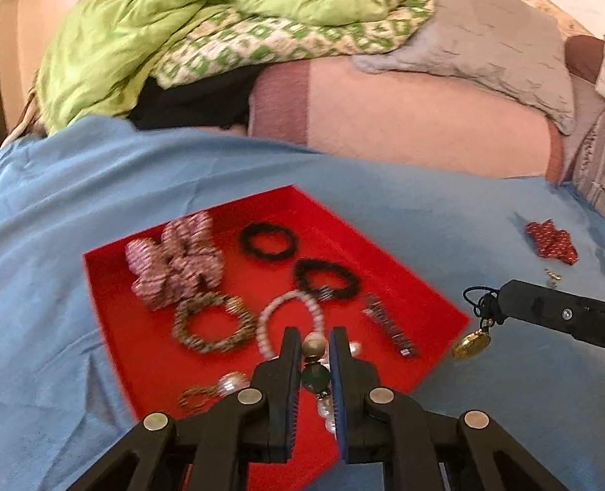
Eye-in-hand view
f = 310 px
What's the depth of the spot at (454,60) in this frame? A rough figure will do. 48 centimeters
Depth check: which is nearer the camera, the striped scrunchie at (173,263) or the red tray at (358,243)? The striped scrunchie
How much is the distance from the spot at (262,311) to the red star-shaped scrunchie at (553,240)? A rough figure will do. 43 centimeters
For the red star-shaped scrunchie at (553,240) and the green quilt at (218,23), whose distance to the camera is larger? The green quilt
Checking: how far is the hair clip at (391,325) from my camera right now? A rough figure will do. 24 centimeters
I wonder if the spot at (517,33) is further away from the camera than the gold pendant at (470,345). Yep
